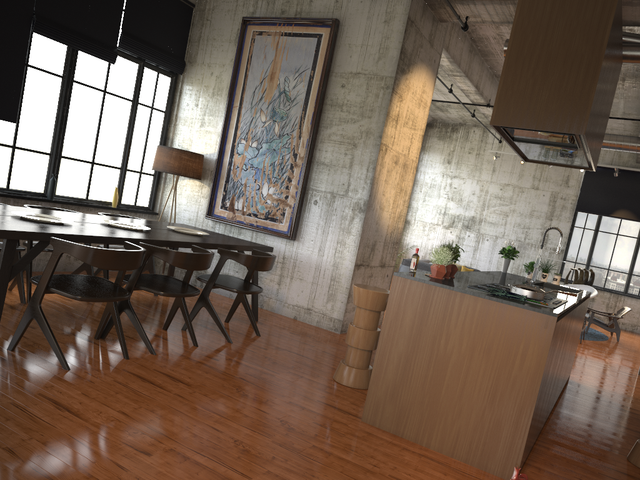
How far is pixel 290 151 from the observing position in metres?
7.97

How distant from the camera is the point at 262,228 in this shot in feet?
26.8

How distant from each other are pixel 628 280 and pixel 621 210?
1.98m

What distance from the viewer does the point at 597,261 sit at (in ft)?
53.1

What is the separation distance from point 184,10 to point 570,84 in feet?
22.4

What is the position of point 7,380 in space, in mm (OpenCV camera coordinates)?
(-2211, 867, 3923)

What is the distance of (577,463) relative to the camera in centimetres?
461

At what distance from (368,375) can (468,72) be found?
24.6 ft

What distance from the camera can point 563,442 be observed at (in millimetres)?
5070

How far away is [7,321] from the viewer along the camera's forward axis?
5202 mm

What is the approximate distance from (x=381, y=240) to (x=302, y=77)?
260 centimetres

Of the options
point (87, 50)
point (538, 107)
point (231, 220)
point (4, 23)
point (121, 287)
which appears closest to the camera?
point (538, 107)

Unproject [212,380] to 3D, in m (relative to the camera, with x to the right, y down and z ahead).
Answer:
(-0.92, 1.06, 4.77)

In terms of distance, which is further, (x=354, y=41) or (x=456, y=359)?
(x=354, y=41)

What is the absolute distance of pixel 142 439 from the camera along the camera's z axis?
3.48m

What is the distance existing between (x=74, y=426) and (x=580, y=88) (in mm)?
4047

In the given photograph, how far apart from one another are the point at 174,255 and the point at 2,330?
64.6 inches

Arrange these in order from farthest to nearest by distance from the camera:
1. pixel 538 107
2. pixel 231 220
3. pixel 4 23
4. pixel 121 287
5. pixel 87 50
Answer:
pixel 231 220 → pixel 87 50 → pixel 4 23 → pixel 121 287 → pixel 538 107

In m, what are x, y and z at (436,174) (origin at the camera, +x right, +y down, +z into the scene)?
(3.88, -2.77, 18.44)

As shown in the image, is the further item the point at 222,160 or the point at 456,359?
the point at 222,160

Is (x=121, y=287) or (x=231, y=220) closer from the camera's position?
(x=121, y=287)

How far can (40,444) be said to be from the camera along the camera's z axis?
3.17m

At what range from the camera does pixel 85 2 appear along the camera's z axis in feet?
24.0
